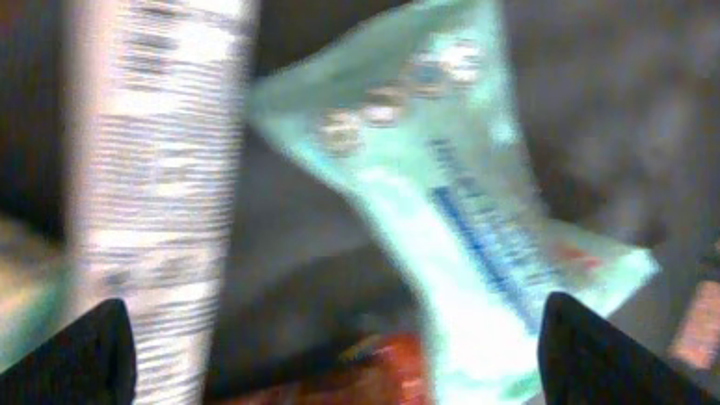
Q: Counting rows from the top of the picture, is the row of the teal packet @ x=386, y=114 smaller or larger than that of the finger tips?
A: The row number is smaller for the teal packet @ x=386, y=114.
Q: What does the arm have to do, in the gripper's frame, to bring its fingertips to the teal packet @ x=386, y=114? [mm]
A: 13 millimeters to the right, 0 millimeters up and 78 millimeters forward, relative to the hand.
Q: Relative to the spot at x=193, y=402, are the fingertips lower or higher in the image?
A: In the image, the fingertips appear higher than the spot at x=193, y=402.
